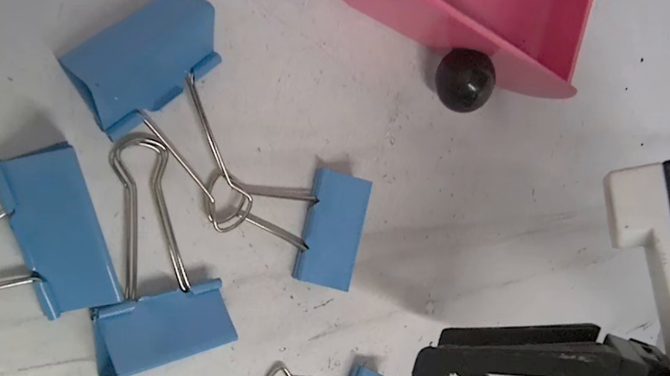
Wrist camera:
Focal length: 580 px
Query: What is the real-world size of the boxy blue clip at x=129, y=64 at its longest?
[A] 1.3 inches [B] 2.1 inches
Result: B
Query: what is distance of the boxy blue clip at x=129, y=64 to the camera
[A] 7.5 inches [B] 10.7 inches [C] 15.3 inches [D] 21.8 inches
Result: A
